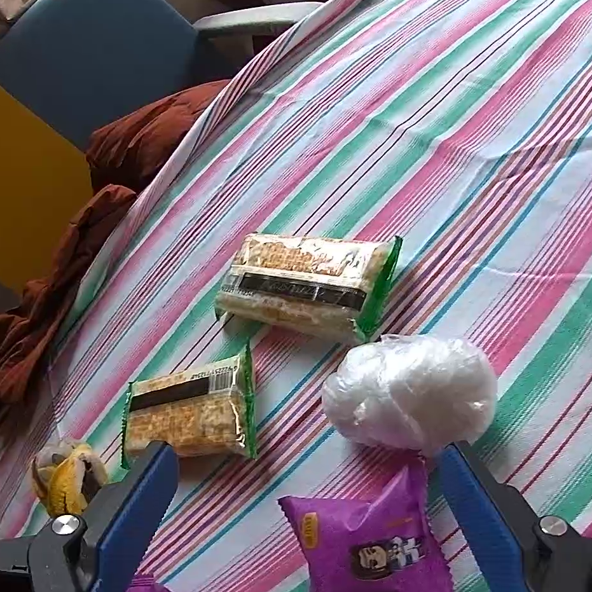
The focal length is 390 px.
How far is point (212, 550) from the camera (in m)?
0.181
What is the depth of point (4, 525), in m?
0.309
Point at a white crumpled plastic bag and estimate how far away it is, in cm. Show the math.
Pixel: (409, 394)
Edges: (403, 449), (416, 335)
Size in pixels = √((416 - 403)² + (449 - 335)²) = 115 px
Actual size ≈ 4.2 cm
Depth = focal length · actual size / size in pixels = 390 · 4.2 / 115 = 14.2 cm
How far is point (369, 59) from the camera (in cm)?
27.7
